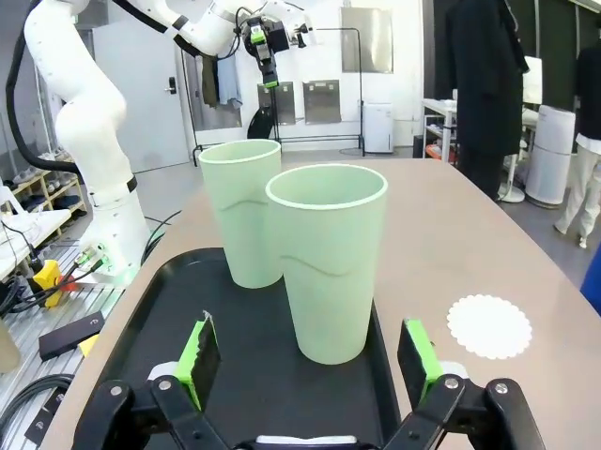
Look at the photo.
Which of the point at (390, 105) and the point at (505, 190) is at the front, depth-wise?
point at (505, 190)
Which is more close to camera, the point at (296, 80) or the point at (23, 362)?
point at (23, 362)
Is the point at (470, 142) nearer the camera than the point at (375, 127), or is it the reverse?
point at (470, 142)
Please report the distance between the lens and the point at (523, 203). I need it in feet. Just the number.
8.3
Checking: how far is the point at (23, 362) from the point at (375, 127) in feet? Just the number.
12.7
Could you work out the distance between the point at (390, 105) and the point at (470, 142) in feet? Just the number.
6.7
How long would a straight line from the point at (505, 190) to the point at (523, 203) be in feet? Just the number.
0.7
